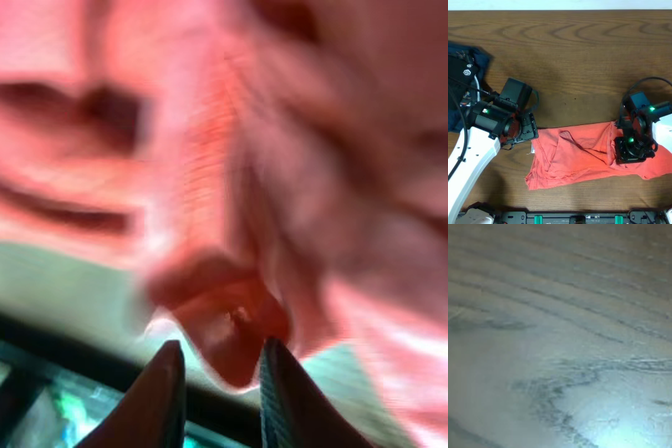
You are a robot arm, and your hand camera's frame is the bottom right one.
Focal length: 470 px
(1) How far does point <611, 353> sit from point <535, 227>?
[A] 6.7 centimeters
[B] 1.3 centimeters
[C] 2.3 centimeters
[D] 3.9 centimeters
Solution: A
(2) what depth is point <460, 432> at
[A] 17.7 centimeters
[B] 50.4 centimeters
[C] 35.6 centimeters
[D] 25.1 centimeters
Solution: D
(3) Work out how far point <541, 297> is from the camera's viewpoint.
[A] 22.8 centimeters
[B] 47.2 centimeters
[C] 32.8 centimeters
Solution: A
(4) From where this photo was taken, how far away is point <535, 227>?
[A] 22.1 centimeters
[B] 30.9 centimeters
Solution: A
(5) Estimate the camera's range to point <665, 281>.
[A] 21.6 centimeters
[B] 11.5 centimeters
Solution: A
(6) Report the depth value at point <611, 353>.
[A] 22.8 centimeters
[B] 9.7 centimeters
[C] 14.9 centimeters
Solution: A
